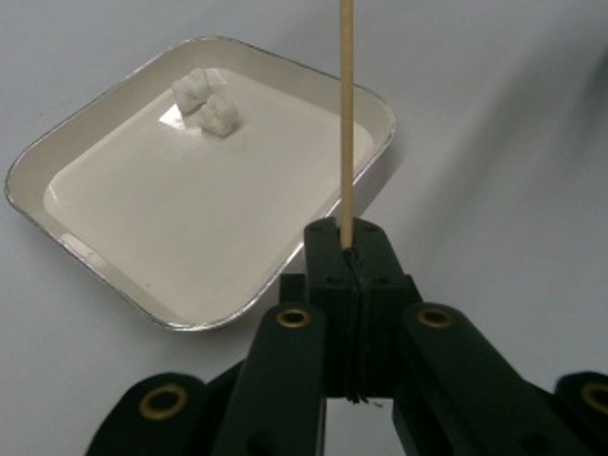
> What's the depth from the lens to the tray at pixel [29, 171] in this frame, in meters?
0.203 meters
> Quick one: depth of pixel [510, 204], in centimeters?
18.9 centimeters
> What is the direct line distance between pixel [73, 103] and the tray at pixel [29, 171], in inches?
2.8 inches
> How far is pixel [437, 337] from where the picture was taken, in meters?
0.067 meters
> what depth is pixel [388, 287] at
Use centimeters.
7.8 centimeters
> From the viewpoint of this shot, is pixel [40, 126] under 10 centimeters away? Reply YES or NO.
NO
